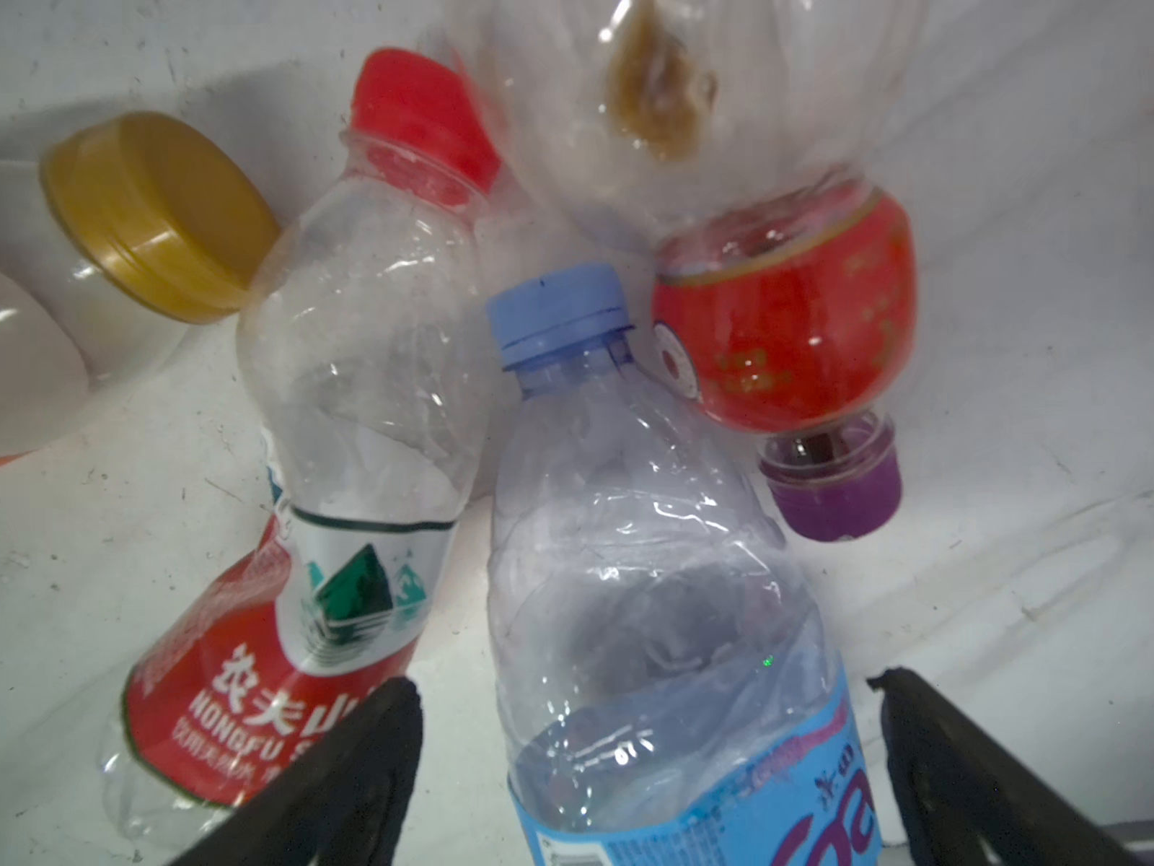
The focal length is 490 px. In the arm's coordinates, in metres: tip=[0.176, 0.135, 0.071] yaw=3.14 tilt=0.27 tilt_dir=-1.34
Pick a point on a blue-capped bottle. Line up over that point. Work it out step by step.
Blue-capped bottle: at (679, 719)
Going straight down, the gripper lands at: (643, 644)
Offset right in the picture ≈ 0.008 m
Offset up in the picture ≈ -0.016 m
Picture right, in the arm's axes = (cos(yaw), sin(yaw)) = (cos(3.14), sin(3.14)) = (-1.000, 0.002)
Picture up, in the arm's axes = (-sin(yaw), cos(yaw)) = (-0.002, -1.000)
Move = offset right × picture right + offset up × picture up = 0.008 × (-1.000, 0.002) + (-0.016) × (-0.002, -1.000) = (-0.008, 0.016) m
Target = tip + move = (0.176, 0.135) + (-0.008, 0.016) = (0.168, 0.151) m
Length of the move = √((-0.008)² + 0.016²) = 0.018 m
Lined up to begin with (within 0.02 m)? 0.018 < 0.02, so yes
